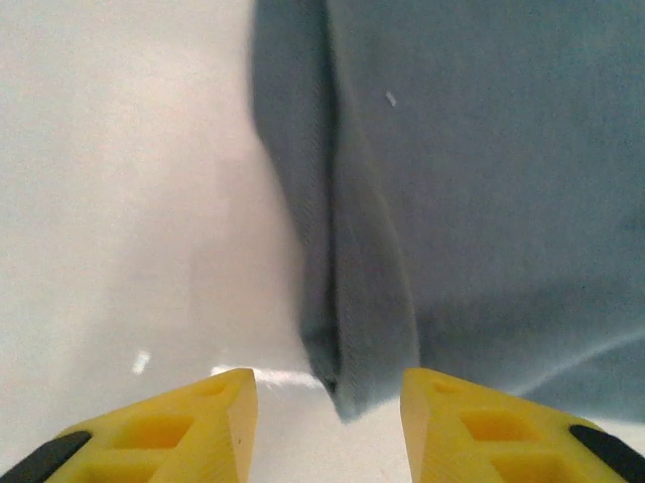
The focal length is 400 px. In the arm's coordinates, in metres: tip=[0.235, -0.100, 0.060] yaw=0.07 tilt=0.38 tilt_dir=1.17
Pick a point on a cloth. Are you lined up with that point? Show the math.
Cloth: pixel (454, 141)
Spot straight below the gripper: (307, 330)
Offset right in the picture: about 0.052 m
Offset up in the picture: about 0.064 m
Picture right, in the arm's axes = (cos(yaw), sin(yaw)) = (cos(0.07), sin(0.07)) = (0.998, 0.070)
Picture up, in the arm's axes = (-sin(yaw), cos(yaw)) = (-0.070, 0.998)
Move = offset right * picture right + offset up * picture up = 0.052 * (0.998, 0.070) + 0.064 * (-0.070, 0.998) = (0.047, 0.068) m
Target = tip + move = (0.235, -0.100) + (0.047, 0.068) = (0.282, -0.032) m
Distance to move = sqrt(0.047^2 + 0.068^2) = 0.083 m
Lined up (within 0.02 m)? 0.083 >= 0.02, so no
